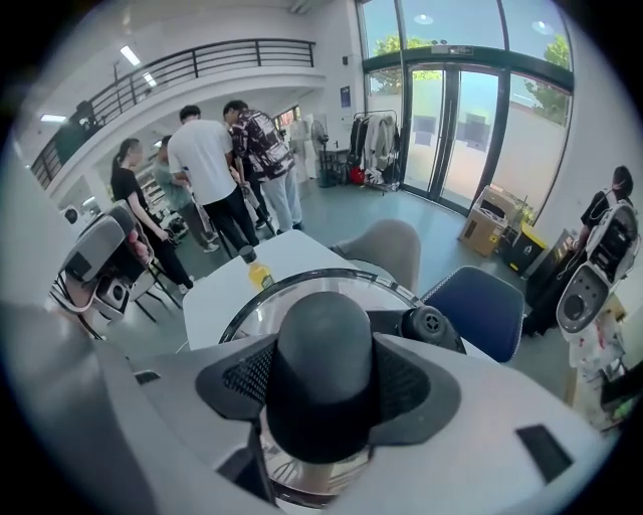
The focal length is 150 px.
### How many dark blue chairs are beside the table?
Just one.

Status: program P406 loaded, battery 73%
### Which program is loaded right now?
The loaded program is P406.

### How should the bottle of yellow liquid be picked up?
Grip it gently around its body and keep it upright so it doesn't spill.

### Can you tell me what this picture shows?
A gripper reaches over a white table with a round, clear, dark-rimmed object on it, in a bright hall where several people stand near a clothes rack and glass doors.

### So how far away from us is the point located at 325,352 in this picture?
0.06m

### How far from the camera would you say point 346,154 is?
3.50m

